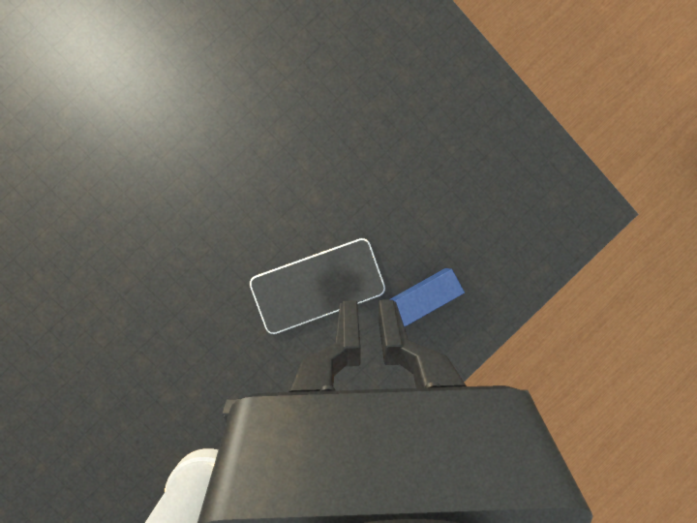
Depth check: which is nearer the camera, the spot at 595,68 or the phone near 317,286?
That's the phone near 317,286.
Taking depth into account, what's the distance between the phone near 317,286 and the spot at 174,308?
About 18.1 cm apart.
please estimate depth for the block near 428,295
Looks like 40.3 cm.
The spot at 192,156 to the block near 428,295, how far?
Somewhere around 34.1 cm.
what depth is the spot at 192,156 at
Depth: 41.0 cm.
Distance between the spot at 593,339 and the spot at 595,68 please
roughly 109.6 cm
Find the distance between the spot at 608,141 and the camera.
It's about 133.0 cm away.
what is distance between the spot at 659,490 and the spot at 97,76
~222.3 cm
